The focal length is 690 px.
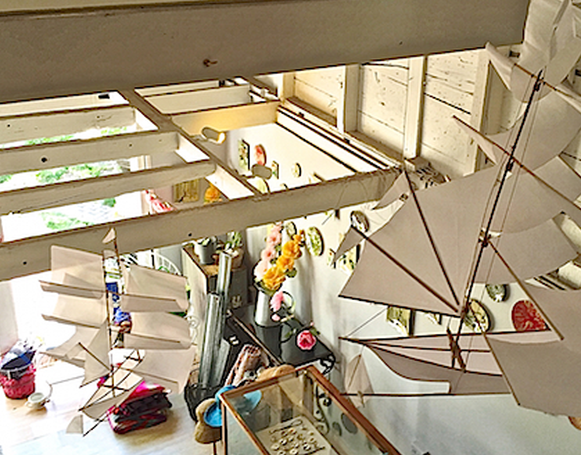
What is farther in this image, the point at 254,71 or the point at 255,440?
the point at 255,440

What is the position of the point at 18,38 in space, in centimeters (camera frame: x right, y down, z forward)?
(-47, -33, 124)

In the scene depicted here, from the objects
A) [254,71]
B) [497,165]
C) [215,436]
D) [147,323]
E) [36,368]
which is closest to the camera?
[497,165]

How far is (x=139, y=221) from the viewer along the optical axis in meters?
3.23

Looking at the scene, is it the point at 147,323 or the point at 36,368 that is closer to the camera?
the point at 147,323

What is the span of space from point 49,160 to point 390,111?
2.17 m

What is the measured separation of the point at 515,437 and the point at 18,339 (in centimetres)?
511

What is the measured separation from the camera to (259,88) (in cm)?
603

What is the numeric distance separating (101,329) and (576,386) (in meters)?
1.89

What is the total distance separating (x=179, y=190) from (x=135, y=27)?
5.82 metres

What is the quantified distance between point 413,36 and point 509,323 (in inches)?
106

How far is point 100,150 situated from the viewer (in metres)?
4.15

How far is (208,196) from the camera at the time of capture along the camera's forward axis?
21.1ft

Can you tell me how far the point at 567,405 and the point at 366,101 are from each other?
13.9 feet

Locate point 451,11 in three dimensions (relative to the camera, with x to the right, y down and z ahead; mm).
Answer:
(387, -518, 1656)

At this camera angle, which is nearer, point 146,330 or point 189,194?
point 146,330

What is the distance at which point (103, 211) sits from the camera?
24.8 ft

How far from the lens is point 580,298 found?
2.59 ft

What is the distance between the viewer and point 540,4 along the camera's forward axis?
107cm

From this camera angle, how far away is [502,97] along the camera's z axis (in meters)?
3.68

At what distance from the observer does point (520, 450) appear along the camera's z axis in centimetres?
403

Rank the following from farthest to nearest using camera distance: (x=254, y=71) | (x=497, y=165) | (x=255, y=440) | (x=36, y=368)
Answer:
(x=36, y=368) > (x=255, y=440) > (x=254, y=71) > (x=497, y=165)

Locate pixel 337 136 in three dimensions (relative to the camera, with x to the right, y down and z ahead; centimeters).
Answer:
(35, -67, 514)
